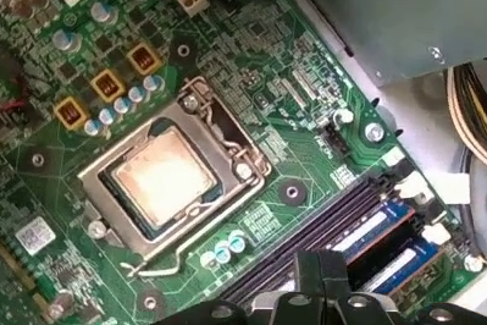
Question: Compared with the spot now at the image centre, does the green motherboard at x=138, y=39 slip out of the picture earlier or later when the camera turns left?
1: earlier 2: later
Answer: 2

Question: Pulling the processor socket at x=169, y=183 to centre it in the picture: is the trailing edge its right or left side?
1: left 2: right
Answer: 1

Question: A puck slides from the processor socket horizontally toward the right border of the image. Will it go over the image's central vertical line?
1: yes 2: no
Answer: 1

